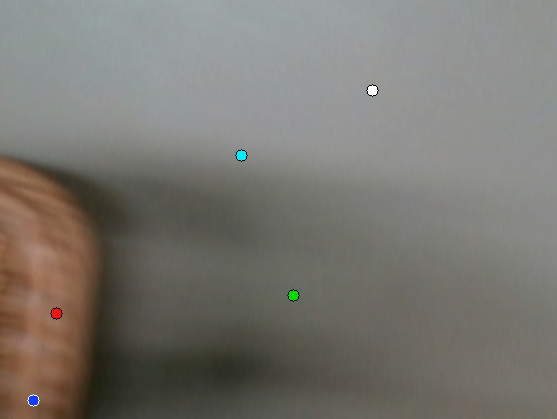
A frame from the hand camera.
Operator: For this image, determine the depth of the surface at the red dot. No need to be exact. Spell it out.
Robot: Two hundred sixty-seven millimetres
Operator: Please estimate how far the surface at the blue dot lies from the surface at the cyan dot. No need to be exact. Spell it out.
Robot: One hundred forty-six millimetres
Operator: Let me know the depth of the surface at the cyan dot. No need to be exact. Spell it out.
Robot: Three hundred twenty-nine millimetres
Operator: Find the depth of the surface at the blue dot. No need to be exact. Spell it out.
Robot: Three hundred three millimetres
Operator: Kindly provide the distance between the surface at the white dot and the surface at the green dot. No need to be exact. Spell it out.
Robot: One hundred six millimetres
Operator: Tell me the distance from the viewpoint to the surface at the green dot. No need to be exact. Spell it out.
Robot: Three hundred forty-six millimetres
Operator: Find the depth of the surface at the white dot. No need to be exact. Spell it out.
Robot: Three hundred thirty millimetres
